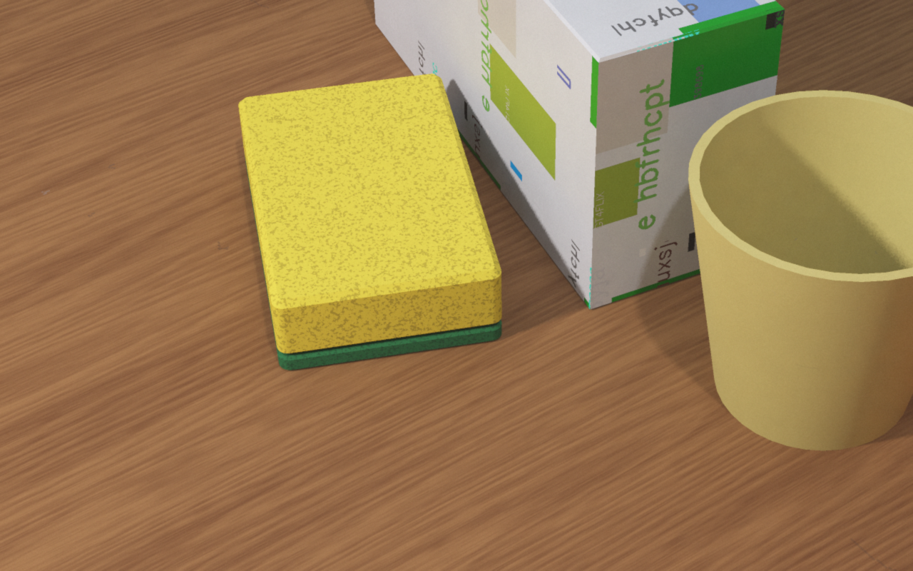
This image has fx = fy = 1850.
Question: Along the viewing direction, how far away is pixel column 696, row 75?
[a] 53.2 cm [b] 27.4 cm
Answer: a

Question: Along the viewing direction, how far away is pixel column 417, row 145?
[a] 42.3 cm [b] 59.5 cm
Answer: b

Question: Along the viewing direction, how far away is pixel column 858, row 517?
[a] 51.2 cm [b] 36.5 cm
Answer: a

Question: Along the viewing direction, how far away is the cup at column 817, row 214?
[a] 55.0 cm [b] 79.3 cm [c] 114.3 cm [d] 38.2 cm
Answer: a

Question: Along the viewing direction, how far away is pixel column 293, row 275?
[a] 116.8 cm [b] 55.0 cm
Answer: b

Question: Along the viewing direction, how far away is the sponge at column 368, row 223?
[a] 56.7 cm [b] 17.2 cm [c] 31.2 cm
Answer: a

